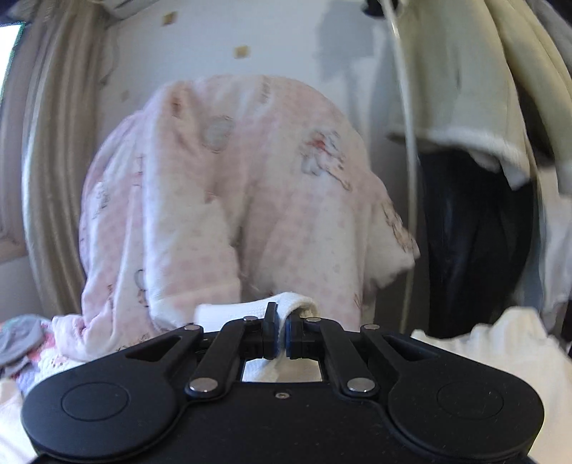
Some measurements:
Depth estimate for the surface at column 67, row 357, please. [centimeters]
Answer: 40.2cm
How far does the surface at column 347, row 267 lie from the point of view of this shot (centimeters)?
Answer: 43.9cm
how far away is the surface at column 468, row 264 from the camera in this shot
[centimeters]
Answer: 45.1cm
